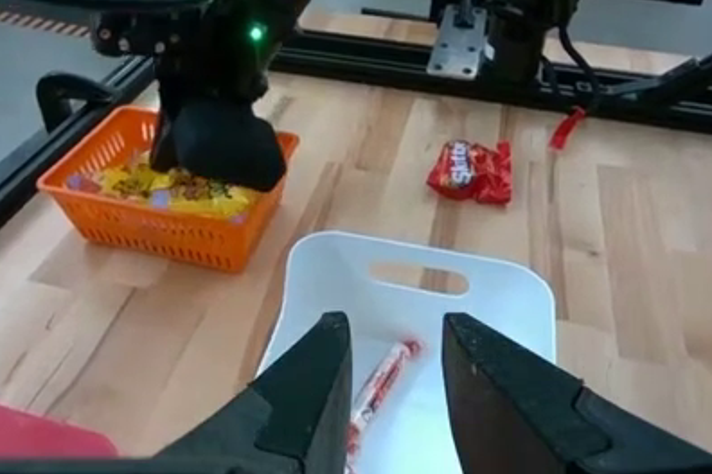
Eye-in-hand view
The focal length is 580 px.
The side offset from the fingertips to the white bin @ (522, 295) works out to 8.3 centimeters to the right.
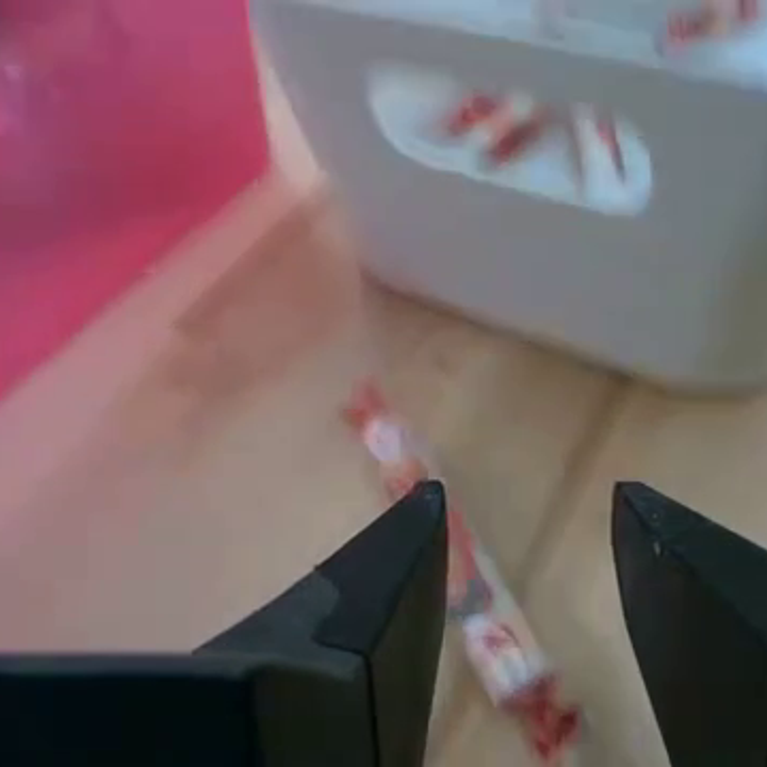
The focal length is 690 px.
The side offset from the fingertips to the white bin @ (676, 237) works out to 2.7 centimeters to the right.
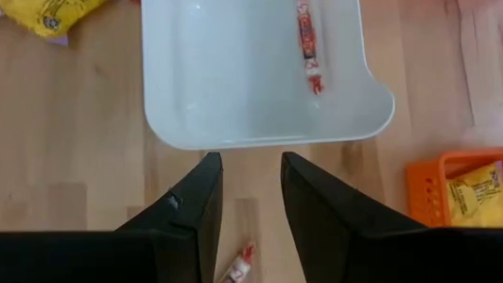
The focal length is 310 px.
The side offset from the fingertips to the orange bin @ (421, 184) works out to 13.0 centimeters to the right.
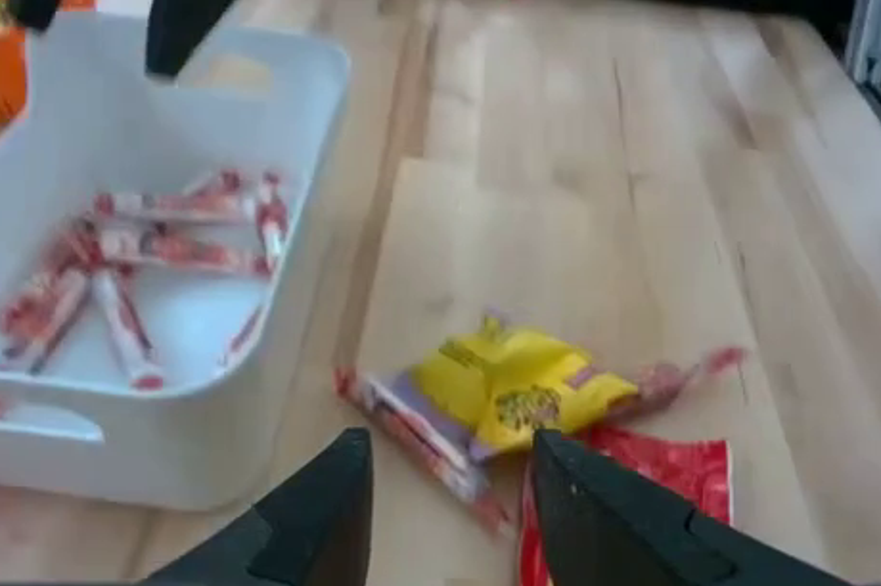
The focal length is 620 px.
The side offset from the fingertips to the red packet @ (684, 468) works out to 9.5 centimeters to the right.
